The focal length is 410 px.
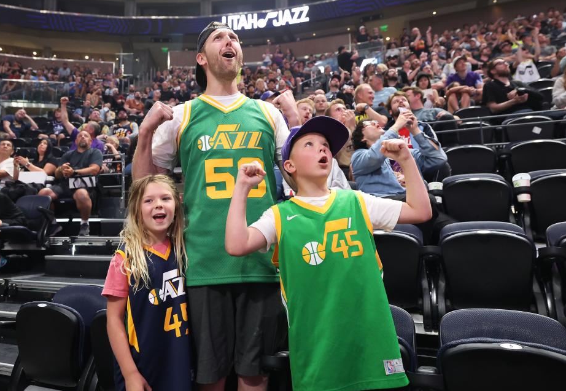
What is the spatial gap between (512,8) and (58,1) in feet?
71.8

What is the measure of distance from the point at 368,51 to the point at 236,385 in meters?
12.7

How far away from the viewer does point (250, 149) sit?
1645 mm

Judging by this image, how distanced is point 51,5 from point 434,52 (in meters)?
19.7

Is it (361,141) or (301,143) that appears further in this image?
(361,141)

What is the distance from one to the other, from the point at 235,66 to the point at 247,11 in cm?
2248

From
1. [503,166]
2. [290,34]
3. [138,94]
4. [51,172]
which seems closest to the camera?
[503,166]

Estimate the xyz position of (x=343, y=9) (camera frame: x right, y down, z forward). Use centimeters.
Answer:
(282, -867, 1898)

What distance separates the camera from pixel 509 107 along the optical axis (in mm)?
5518

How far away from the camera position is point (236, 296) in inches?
61.3

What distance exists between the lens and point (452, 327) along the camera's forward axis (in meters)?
1.75

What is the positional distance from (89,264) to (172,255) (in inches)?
110

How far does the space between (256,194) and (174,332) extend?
62 centimetres

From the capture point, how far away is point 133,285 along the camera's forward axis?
1618mm

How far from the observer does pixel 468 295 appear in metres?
2.37

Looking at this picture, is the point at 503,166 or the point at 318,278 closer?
the point at 318,278

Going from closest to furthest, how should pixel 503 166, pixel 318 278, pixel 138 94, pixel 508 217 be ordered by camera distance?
pixel 318 278 < pixel 508 217 < pixel 503 166 < pixel 138 94

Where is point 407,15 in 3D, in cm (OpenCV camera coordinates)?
(576, -830, 1871)

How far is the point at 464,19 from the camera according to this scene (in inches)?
703

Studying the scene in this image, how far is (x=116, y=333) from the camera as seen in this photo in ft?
5.18

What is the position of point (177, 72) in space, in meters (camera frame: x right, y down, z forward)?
(-4.44, -5.14, 17.09)

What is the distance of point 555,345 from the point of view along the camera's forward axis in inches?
62.9

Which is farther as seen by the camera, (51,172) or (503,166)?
(51,172)
